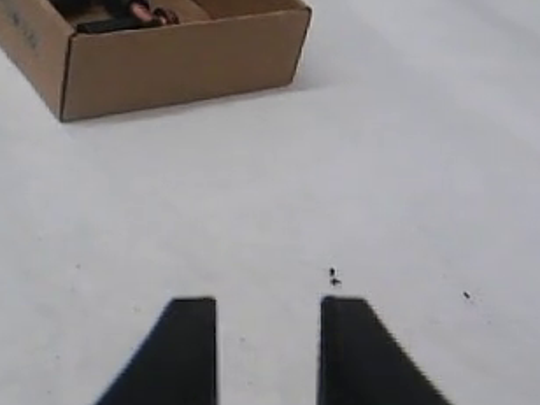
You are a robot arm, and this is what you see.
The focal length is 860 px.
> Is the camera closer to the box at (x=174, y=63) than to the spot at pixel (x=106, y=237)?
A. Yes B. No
B
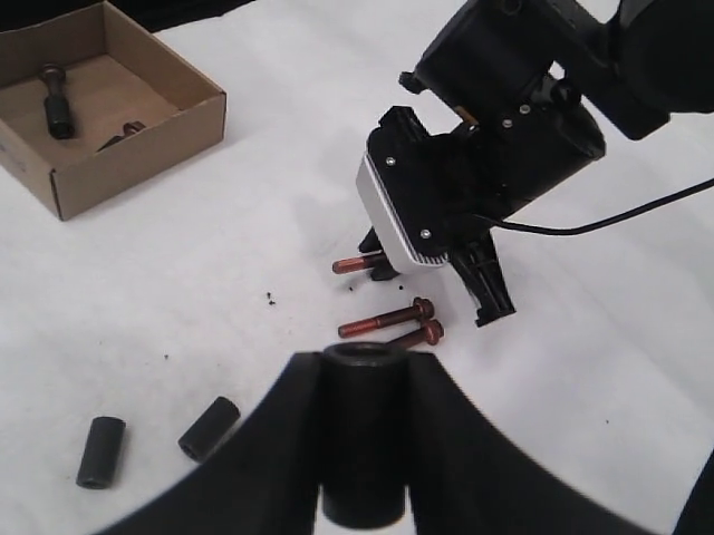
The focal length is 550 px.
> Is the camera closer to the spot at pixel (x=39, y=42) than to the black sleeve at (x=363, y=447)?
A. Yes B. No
B
